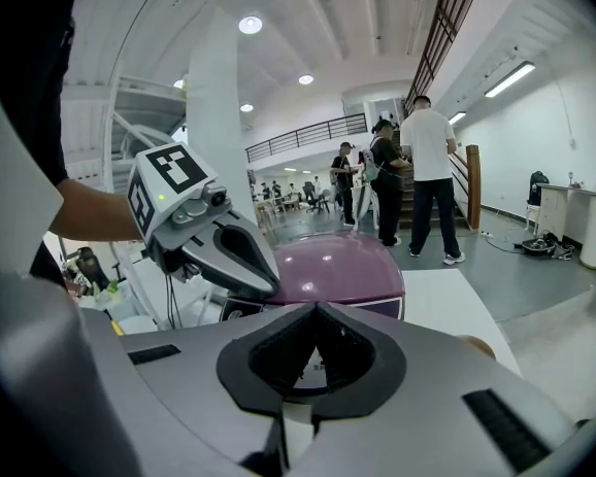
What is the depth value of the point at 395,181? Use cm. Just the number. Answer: 142
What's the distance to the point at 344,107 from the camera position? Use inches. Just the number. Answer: 194
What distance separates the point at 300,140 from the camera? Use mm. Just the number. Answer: 5939
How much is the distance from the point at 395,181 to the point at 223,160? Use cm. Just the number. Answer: 162
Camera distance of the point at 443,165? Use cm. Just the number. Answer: 90
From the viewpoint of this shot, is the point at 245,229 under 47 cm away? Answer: yes
